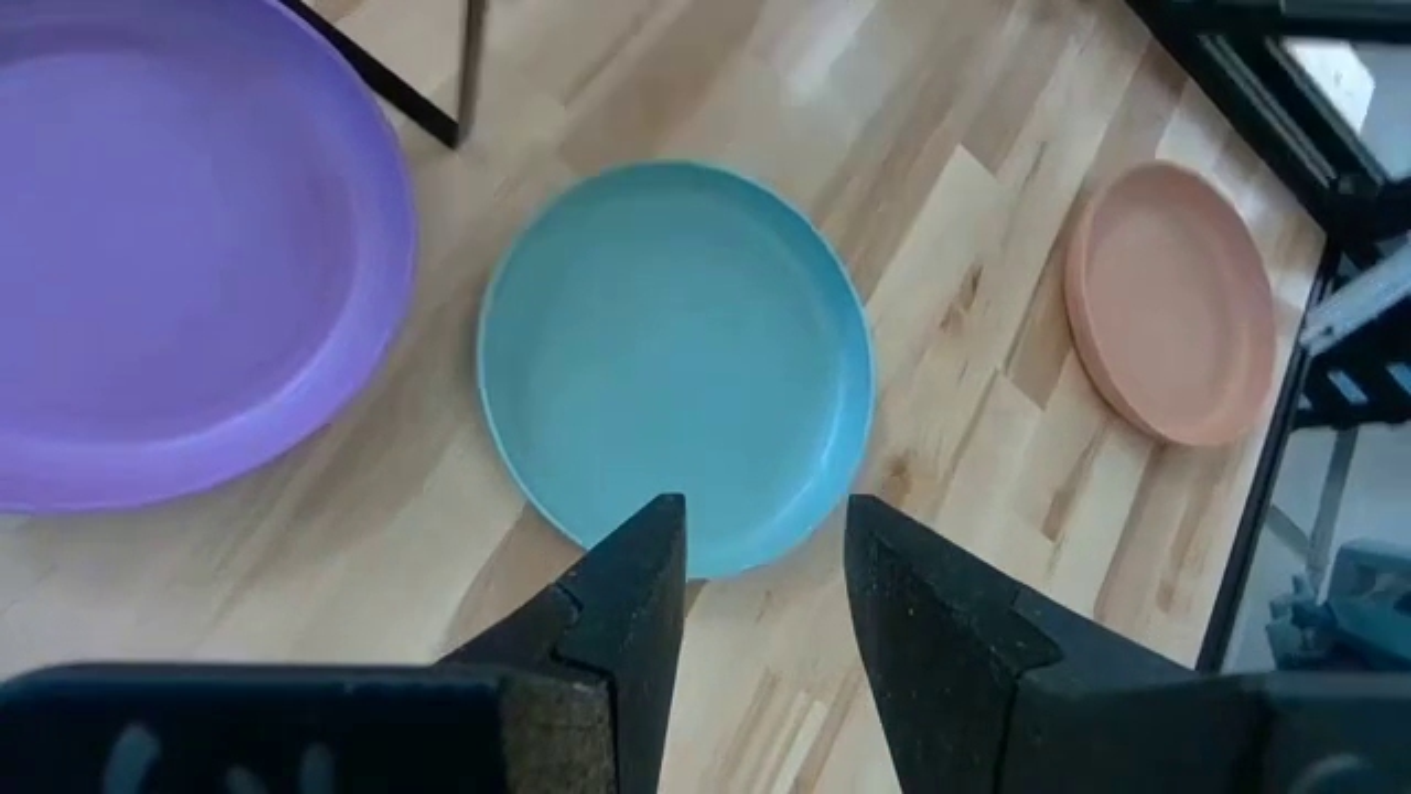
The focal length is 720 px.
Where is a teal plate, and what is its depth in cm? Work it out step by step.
Pixel: (671, 351)
Endpoints: (482, 308), (869, 421)
Size in the image = √((869 − 482)² + (421 − 308)²) = 403 px
Real size ≈ 18.8 cm
Distance = focal length × real size / size in the image = 720 × 18.8 / 403 = 33.6 cm
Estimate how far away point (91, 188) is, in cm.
25.0
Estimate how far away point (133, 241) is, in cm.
25.4
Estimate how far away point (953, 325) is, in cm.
40.4
